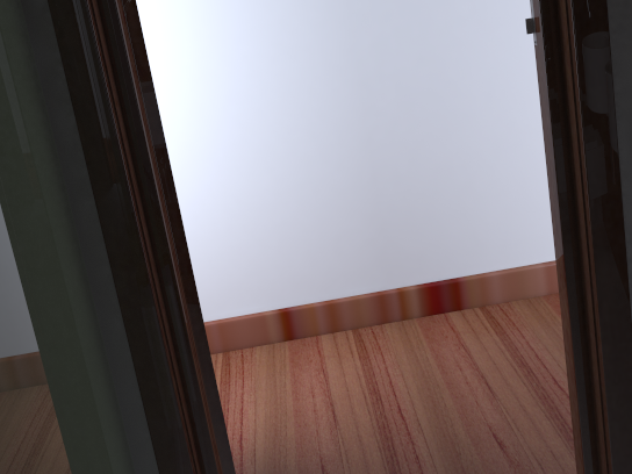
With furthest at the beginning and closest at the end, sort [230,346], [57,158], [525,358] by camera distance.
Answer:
1. [230,346]
2. [525,358]
3. [57,158]

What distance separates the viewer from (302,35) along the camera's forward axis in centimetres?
320

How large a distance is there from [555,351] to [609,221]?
1.29m

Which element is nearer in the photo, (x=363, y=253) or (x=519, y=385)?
(x=519, y=385)

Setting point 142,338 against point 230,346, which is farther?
point 230,346

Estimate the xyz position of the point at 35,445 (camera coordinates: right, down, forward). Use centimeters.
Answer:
(-34, 25, 125)

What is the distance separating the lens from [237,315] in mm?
3412

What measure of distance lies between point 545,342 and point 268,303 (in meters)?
0.92

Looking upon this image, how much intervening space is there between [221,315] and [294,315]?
9.5 inches

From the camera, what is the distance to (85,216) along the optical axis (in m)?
1.69

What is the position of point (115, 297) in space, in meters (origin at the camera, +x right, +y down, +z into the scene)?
(-0.33, 0.10, 1.73)

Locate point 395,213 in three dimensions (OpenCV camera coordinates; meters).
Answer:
(0.26, -0.08, 3.35)

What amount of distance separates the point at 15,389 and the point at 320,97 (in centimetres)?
216

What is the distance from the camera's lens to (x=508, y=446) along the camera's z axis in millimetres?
2454

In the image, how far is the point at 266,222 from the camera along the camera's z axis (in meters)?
3.34

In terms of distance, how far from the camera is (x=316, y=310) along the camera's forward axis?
3397 millimetres

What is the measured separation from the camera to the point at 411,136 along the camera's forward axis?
3296 millimetres

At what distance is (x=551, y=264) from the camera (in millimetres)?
3403

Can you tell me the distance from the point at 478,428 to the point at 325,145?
1117 mm

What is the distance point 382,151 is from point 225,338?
0.80m

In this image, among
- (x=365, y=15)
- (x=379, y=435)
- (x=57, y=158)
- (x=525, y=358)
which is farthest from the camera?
(x=365, y=15)

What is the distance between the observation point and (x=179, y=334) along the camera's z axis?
183cm

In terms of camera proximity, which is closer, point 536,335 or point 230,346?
point 536,335
